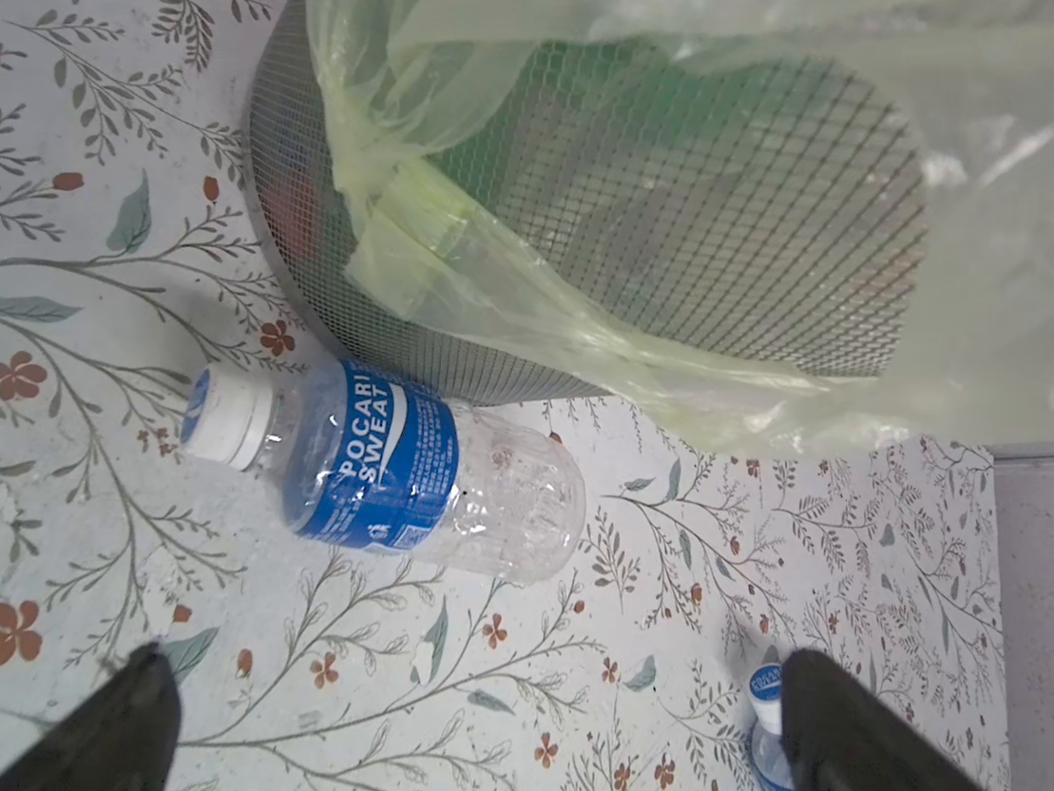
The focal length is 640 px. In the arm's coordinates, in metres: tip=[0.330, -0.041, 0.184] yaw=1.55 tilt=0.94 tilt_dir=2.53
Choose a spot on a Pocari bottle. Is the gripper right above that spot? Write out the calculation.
Pocari bottle: at (398, 472)
Where the gripper would land: (200, 581)
Gap right in the picture ≈ 0.045 m
Gap up in the picture ≈ 0.034 m
Picture right, in the arm's axes = (cos(yaw), sin(yaw)) = (cos(1.55), sin(1.55)) = (0.021, 1.000)
Picture up, in the arm's axes = (-sin(yaw), cos(yaw)) = (-1.000, 0.021)
Move = gap right × picture right + gap up × picture up = 0.045 × (0.021, 1.000) + 0.034 × (-1.000, 0.021) = (-0.033, 0.046) m
Goal = tip + move = (0.330, -0.041) + (-0.033, 0.046) = (0.297, 0.005) m
Length of the move = √((-0.033)² + 0.046²) = 0.057 m
Lined up (within 0.02 m)? 0.057 ≥ 0.02, so no
